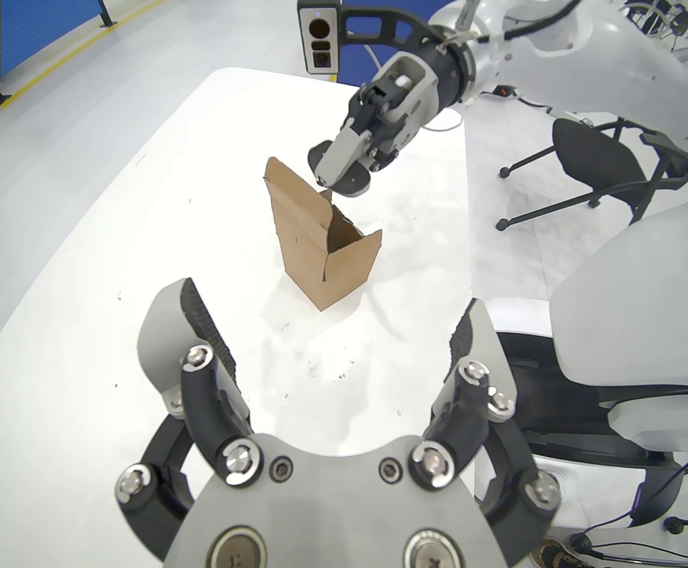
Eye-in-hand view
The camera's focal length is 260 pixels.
[request] Does the surface at [95, 316] or the surface at [599, 154] sit farther from the camera?
[reply] The surface at [599, 154].
[request] Which is closer to the camera if you compare the surface at [570, 214] and the surface at [288, 385]?
[reply] The surface at [288, 385].
[request] Could you tell me how far apart the surface at [570, 214] and the surface at [95, 316] really are in mm?
[reply] Approximately 2076 mm.
[request] Distance of the surface at [238, 379] from the lens in mm?
[reply] Approximately 288 mm.
[request] Are the camera and the surface at [256, 138] more than 300 mm apart? Write 1 for yes and 0 for no.
[reply] 1
